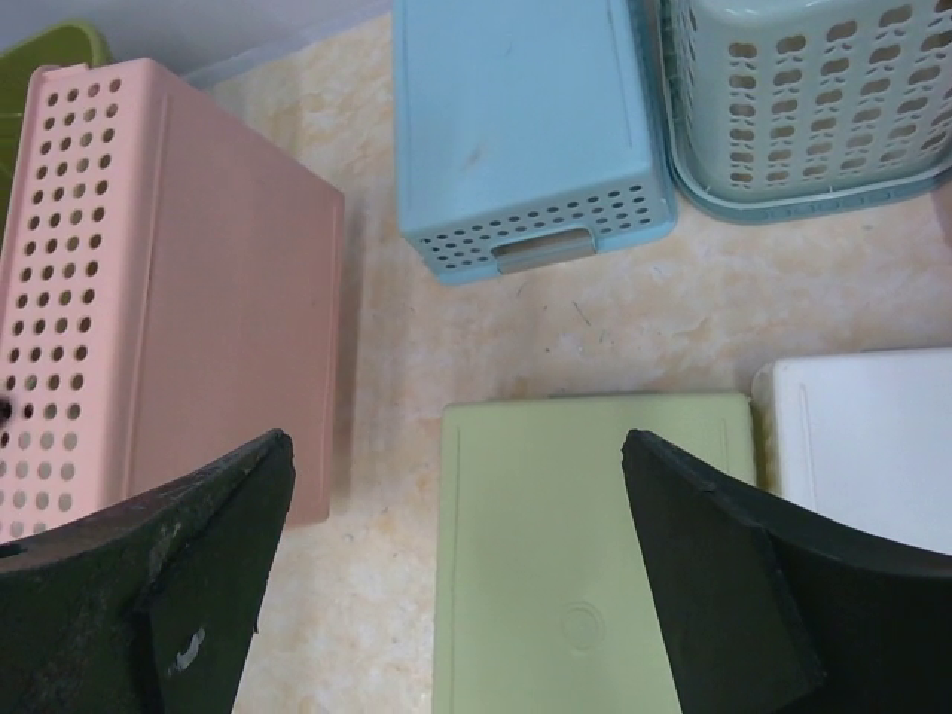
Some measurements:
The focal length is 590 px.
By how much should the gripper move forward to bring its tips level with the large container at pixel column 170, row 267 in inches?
Around 6.4 in forward.
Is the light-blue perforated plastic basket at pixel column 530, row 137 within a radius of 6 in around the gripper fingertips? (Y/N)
N.
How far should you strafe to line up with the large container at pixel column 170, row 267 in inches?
6.4 in to the left, more or less.
